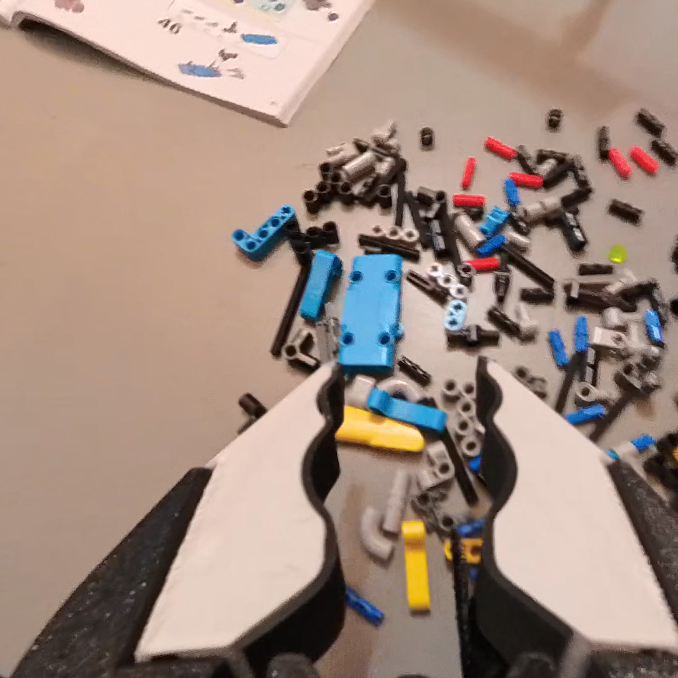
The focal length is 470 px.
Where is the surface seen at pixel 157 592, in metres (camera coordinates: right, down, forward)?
(-0.026, 0.038, 0.069)

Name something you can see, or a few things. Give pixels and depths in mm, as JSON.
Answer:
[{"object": "blue panel", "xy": [369, 314], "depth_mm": 209}]

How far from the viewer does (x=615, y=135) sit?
9.41 inches

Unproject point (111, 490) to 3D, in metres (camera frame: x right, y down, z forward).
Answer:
(-0.092, 0.067, 0.207)

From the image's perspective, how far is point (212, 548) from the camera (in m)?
0.07

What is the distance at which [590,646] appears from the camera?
0.05 metres

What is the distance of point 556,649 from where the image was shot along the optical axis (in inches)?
2.13

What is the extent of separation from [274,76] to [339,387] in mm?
224

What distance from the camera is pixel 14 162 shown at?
11.72 inches

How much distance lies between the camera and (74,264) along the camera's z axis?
0.860ft

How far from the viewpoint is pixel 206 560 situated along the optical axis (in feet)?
0.24

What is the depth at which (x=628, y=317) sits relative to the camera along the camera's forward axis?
0.19 meters

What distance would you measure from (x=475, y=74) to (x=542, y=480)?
0.26 meters

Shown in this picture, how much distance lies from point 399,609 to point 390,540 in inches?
1.01
